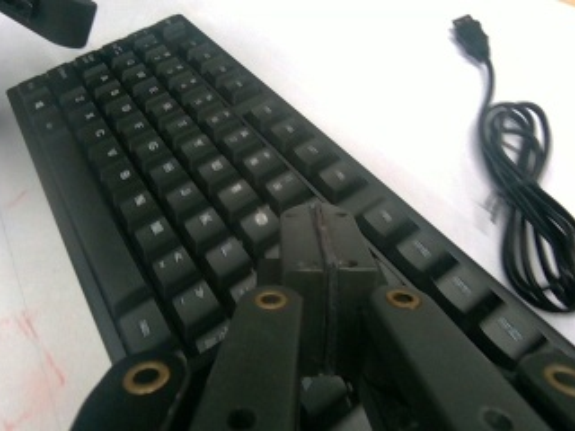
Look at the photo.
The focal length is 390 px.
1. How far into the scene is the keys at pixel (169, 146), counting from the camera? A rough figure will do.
0.20 meters from the camera.
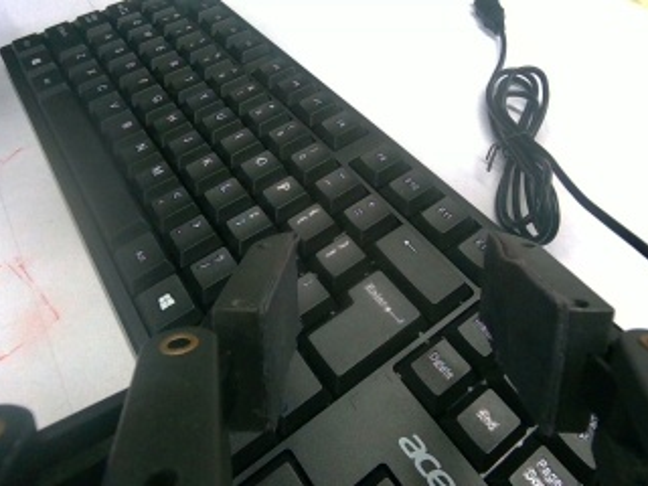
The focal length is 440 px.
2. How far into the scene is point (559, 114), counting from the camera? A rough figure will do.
0.23 meters from the camera.
